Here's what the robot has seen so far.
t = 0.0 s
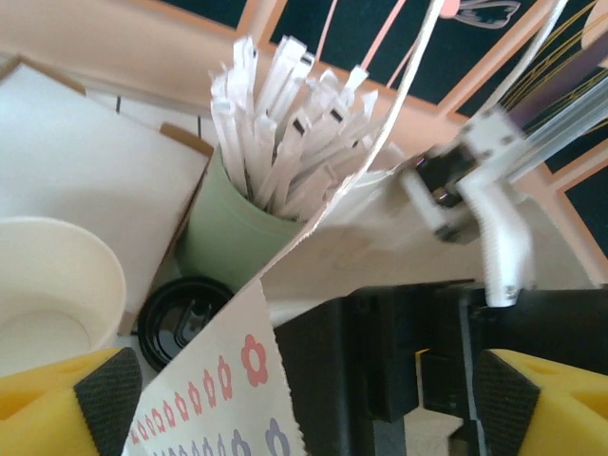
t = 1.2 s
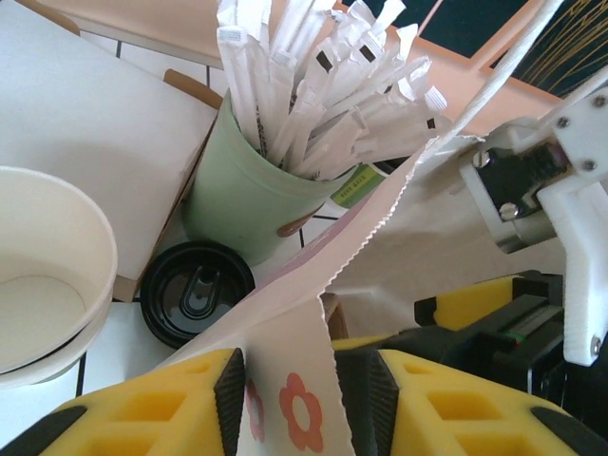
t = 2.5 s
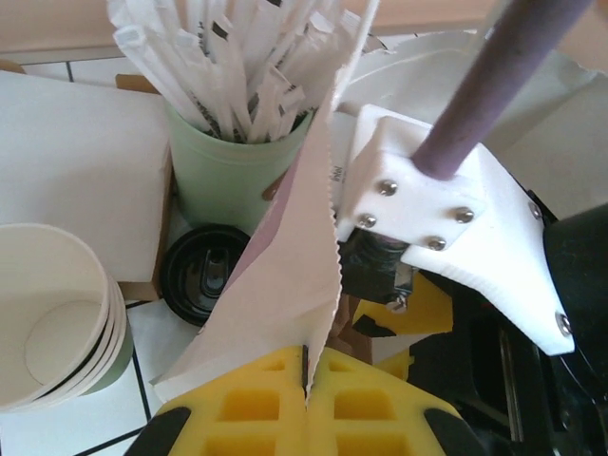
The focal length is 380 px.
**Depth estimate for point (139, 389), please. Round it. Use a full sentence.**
The camera is separated from point (139, 389) by 31cm.

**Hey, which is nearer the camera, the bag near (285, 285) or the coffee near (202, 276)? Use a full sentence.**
Between the coffee near (202, 276) and the bag near (285, 285), the nearer to the camera turns out to be the bag.

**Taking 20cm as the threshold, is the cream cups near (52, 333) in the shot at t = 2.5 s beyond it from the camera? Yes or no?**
yes

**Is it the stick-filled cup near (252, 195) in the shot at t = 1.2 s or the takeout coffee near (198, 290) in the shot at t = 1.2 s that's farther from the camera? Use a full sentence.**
Comparing the takeout coffee near (198, 290) in the shot at t = 1.2 s and the stick-filled cup near (252, 195) in the shot at t = 1.2 s, the more distant object is the takeout coffee.

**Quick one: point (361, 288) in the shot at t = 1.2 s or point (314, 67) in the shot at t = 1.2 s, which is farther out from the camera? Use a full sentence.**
In terms of distance to the camera, between point (314, 67) in the shot at t = 1.2 s and point (361, 288) in the shot at t = 1.2 s the larger belongs to point (361, 288) in the shot at t = 1.2 s.

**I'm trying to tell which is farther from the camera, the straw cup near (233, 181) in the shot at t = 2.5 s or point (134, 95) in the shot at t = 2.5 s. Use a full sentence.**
Of the straw cup near (233, 181) in the shot at t = 2.5 s and point (134, 95) in the shot at t = 2.5 s, the camera is farther from point (134, 95) in the shot at t = 2.5 s.

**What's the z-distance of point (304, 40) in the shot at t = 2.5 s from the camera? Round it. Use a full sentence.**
Looking through the camera, point (304, 40) in the shot at t = 2.5 s is about 22cm away.

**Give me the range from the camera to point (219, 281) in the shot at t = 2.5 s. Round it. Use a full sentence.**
Looking through the camera, point (219, 281) in the shot at t = 2.5 s is about 34cm away.

